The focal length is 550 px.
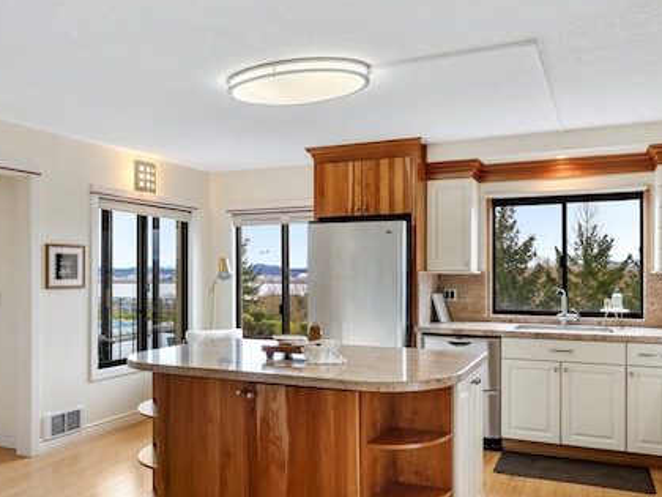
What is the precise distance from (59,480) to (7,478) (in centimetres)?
37

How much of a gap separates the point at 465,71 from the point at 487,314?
8.20 ft

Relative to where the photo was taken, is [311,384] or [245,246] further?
[245,246]

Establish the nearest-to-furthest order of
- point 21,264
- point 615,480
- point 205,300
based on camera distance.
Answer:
point 615,480
point 21,264
point 205,300

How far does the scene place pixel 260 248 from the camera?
602 cm

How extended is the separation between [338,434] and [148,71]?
7.15 feet

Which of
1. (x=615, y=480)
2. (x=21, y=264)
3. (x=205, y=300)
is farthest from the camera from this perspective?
(x=205, y=300)

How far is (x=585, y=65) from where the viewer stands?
2950 millimetres

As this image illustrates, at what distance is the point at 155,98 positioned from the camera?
359cm

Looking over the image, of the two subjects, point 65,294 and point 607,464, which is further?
point 65,294

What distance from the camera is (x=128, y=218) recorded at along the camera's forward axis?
5.24 meters

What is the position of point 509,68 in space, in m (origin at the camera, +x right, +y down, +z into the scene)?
(0.97, -0.97, 3.00)

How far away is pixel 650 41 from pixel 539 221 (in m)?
2.34

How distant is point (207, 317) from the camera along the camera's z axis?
6.04 meters

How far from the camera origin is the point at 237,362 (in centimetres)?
273

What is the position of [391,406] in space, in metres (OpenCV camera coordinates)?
(0.30, 0.78, 2.66)

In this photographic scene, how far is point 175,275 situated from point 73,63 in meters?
3.07

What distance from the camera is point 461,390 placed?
2.53 m

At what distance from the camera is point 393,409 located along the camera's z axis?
105 inches

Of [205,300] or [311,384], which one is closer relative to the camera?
[311,384]

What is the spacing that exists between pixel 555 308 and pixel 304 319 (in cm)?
248

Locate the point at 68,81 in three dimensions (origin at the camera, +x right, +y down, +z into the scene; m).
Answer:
(-1.50, -0.95, 3.30)

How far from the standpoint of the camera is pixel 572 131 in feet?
13.9
